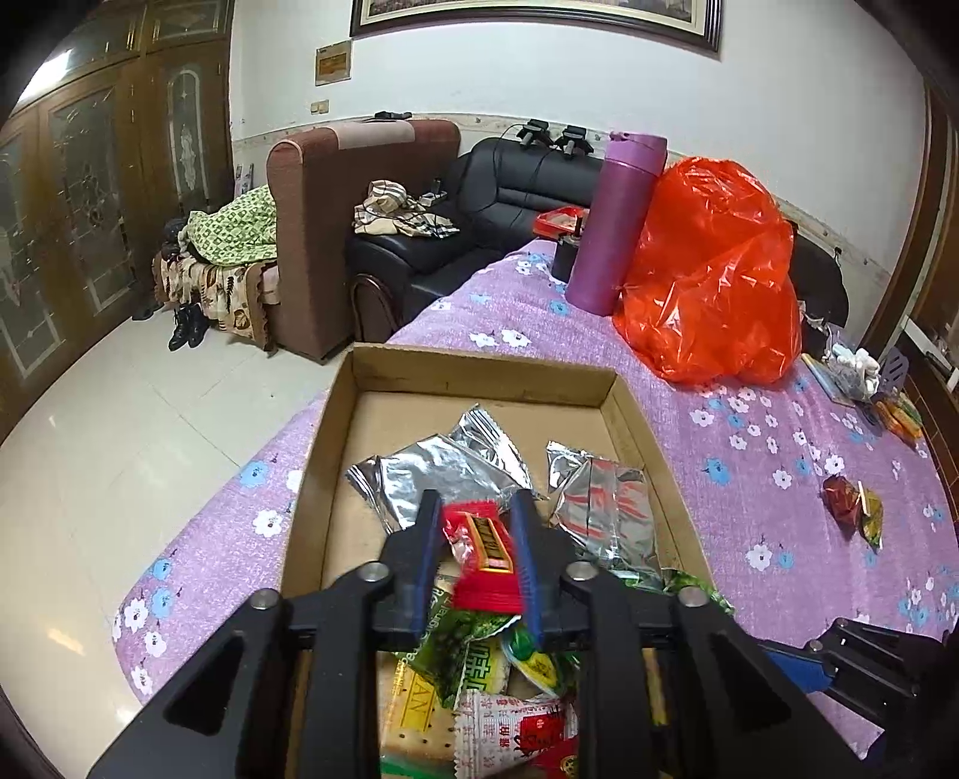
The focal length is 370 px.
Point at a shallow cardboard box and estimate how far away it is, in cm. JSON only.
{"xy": [391, 396], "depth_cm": 26.3}
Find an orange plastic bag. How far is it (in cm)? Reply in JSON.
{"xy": [707, 307], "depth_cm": 29.0}
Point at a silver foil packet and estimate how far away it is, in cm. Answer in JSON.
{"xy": [461, 464], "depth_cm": 19.8}
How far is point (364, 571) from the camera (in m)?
0.08
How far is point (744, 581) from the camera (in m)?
0.18
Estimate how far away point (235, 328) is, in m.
1.45
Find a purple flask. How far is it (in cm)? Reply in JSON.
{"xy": [634, 163], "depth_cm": 29.4}
